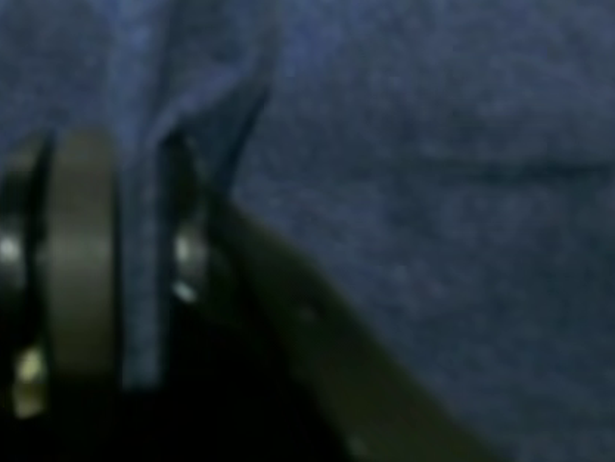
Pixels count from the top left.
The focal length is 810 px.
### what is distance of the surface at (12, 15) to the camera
13.9 centimeters

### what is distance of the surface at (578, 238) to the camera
15.5 centimeters

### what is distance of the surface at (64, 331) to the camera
8.9 centimeters

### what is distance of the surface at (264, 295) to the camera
8.6 centimeters

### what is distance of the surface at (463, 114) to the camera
15.2 centimeters

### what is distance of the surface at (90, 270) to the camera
9.0 centimeters

